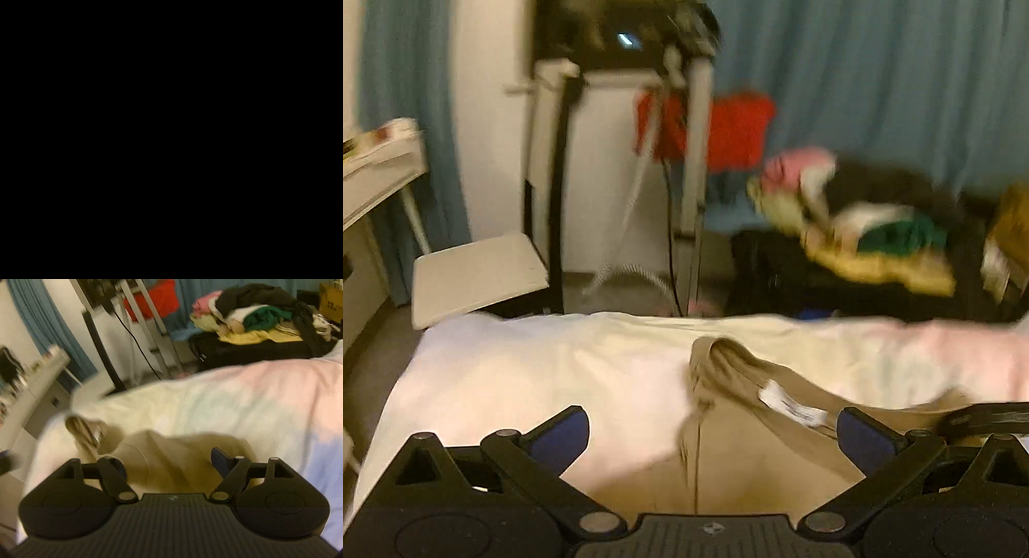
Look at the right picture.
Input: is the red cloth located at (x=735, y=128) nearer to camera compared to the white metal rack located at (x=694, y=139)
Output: no
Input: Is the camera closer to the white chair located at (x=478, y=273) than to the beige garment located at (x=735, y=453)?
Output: no
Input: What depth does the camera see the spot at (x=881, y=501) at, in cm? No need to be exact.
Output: 6
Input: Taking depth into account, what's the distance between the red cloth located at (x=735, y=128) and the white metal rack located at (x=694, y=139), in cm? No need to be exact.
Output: 18
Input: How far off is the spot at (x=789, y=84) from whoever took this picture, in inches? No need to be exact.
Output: 43
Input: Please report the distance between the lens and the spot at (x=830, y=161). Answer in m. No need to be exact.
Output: 1.01
